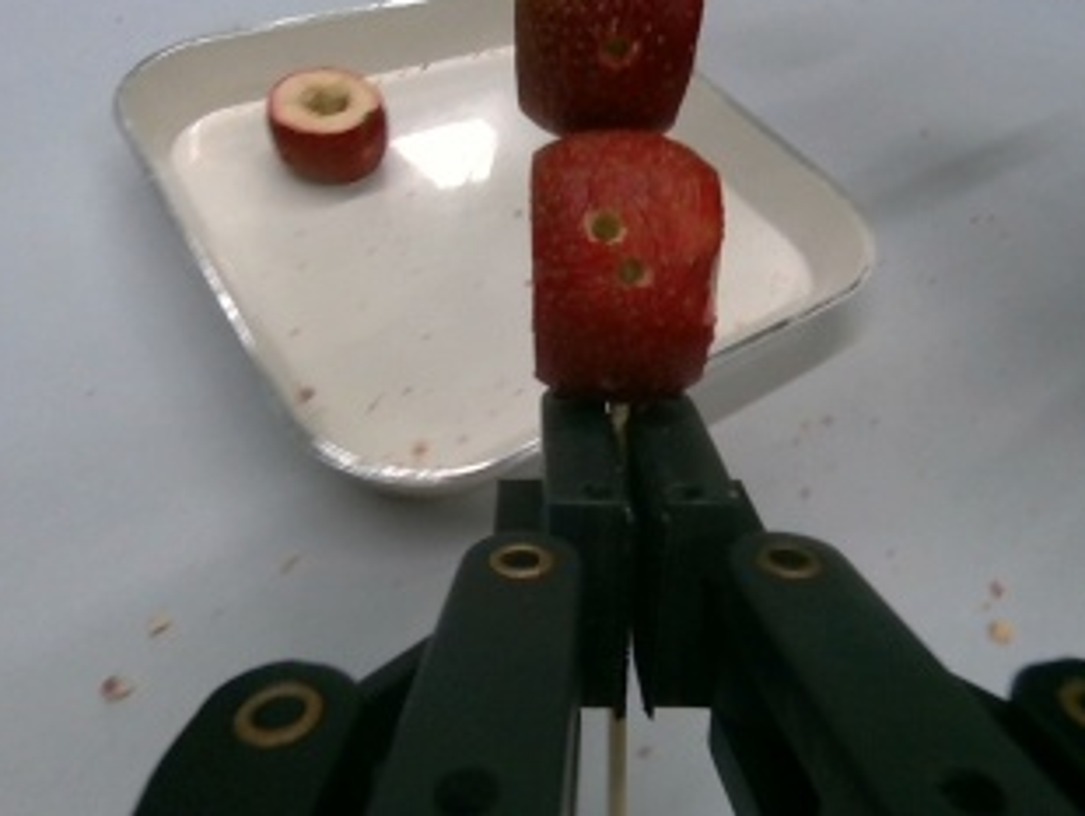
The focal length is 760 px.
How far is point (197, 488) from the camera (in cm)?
14.2
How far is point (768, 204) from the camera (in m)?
0.21
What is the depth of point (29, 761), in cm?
11.2
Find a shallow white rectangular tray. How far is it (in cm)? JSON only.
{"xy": [369, 274], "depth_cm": 17.6}
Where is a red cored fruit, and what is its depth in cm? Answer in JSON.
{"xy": [327, 113], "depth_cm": 19.3}
